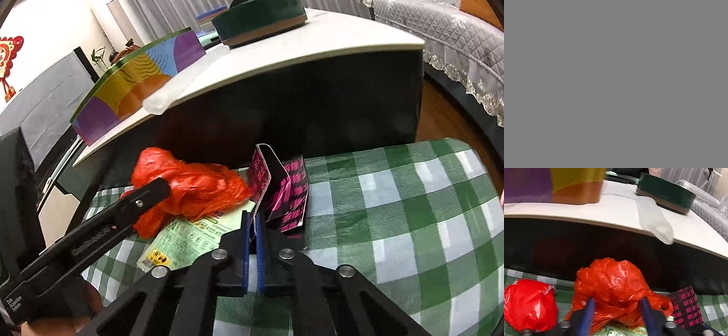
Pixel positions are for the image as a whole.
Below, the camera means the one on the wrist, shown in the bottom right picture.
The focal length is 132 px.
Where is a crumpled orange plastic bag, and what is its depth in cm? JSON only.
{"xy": [616, 285], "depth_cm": 10.7}
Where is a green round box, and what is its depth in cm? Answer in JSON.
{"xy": [665, 191], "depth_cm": 22.1}
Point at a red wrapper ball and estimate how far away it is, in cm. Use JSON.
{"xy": [529, 309], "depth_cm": 10.8}
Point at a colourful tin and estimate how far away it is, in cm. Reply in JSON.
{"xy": [541, 180], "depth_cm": 11.2}
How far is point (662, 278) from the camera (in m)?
0.178
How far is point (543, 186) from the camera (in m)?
0.117
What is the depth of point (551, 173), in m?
0.108
